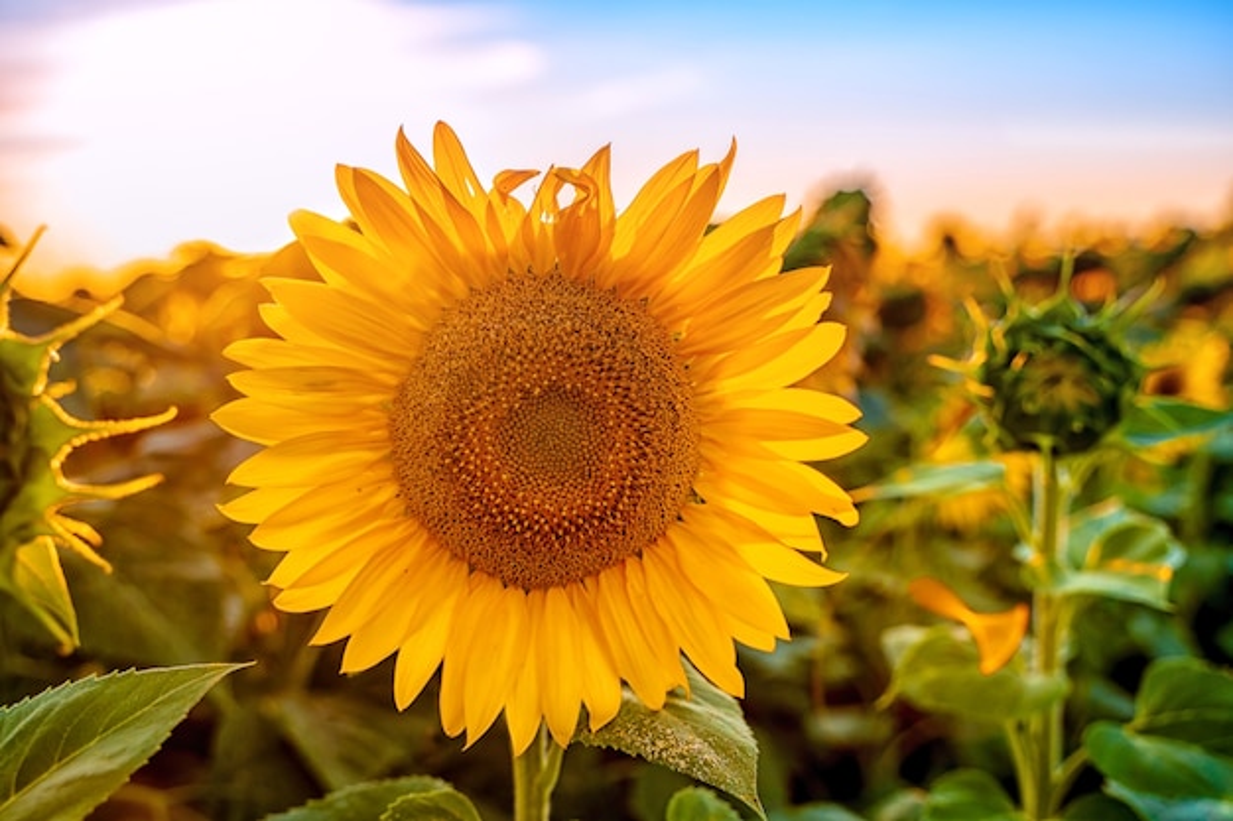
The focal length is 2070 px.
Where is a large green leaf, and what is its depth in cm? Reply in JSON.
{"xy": [960, 678], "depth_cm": 96.0}
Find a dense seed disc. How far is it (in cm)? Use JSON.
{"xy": [544, 432], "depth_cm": 74.4}
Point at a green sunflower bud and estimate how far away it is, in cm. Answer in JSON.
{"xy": [1054, 377], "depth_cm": 92.8}
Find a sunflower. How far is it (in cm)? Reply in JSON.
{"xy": [540, 432], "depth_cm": 74.3}
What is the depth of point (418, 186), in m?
0.705
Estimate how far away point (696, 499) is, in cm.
75.3
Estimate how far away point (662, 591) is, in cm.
74.1
